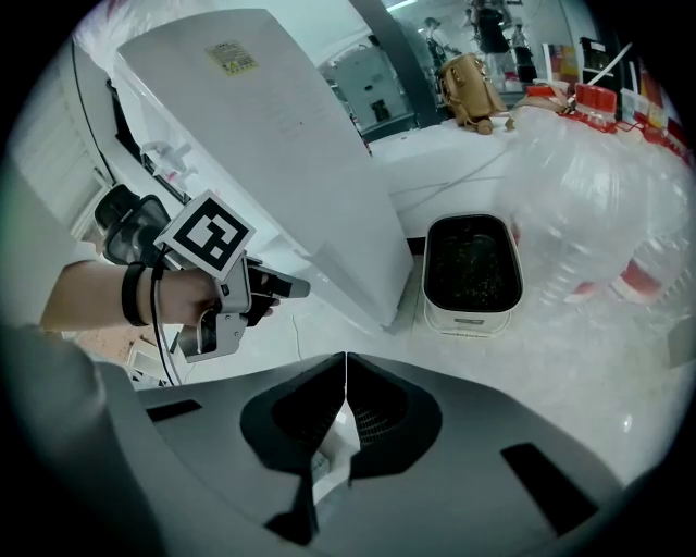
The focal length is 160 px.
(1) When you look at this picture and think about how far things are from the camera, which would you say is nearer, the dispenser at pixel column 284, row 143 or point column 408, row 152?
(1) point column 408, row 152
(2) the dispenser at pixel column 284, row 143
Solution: (2) the dispenser at pixel column 284, row 143
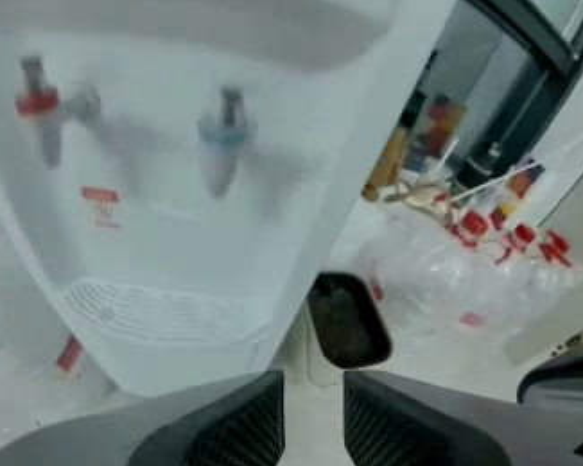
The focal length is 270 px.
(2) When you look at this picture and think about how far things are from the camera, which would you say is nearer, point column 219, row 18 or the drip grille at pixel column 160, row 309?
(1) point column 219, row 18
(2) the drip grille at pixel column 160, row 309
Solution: (1) point column 219, row 18
